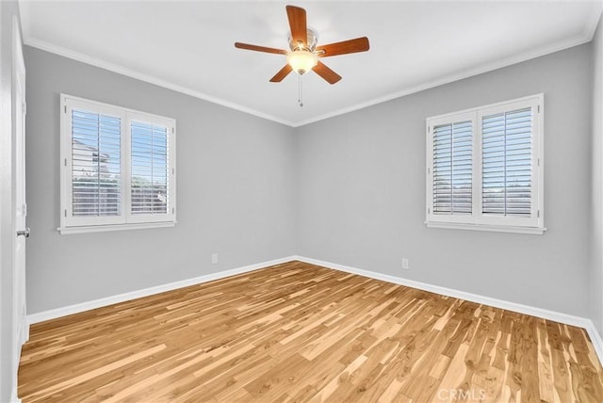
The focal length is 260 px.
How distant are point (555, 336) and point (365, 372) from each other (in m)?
1.87

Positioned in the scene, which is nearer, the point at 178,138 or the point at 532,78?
the point at 532,78

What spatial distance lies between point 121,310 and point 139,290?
388 mm

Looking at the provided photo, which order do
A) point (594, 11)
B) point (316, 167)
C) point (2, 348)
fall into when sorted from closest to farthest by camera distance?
1. point (2, 348)
2. point (594, 11)
3. point (316, 167)

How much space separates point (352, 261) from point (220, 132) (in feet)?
9.77

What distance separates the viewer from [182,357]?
2.04 meters

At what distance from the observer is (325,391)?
1687mm

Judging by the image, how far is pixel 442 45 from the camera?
104 inches

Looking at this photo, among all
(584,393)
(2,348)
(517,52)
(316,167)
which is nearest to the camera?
(2,348)

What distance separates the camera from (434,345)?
221cm

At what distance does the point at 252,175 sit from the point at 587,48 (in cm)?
423

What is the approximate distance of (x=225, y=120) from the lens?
4.15 metres

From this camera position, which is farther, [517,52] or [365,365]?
[517,52]

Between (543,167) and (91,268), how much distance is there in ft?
16.1

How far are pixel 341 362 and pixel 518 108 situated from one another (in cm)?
312

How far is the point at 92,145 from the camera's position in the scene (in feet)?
9.50

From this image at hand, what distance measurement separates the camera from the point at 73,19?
7.50 ft

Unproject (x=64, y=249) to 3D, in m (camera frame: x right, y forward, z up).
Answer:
(-2.47, 2.74, -0.51)

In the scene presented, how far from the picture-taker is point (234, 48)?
2.70m

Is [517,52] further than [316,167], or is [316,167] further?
[316,167]

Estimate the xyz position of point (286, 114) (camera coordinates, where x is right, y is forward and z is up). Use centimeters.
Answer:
(-26, 474, 157)

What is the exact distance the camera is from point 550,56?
268cm

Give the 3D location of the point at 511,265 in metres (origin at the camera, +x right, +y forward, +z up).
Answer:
(2.31, 2.90, -0.71)
